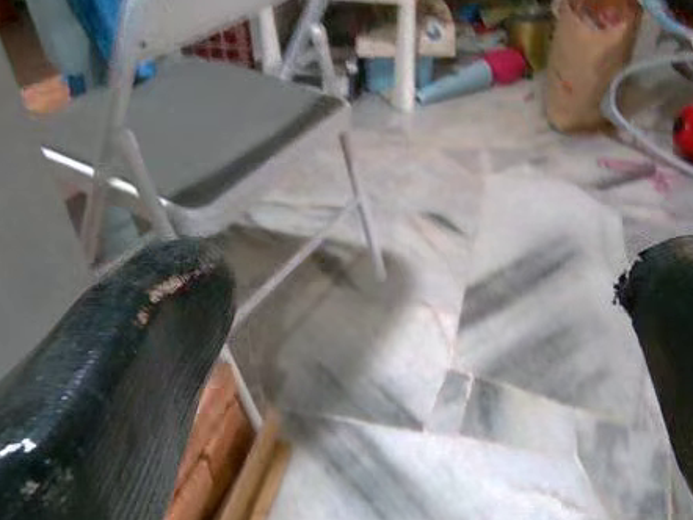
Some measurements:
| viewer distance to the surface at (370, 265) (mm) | 1271 |
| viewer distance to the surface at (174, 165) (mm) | 830 |
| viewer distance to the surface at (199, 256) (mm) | 91 |
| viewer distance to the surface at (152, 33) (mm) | 620 |
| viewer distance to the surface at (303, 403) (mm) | 1020 |
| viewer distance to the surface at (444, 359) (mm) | 1073 |
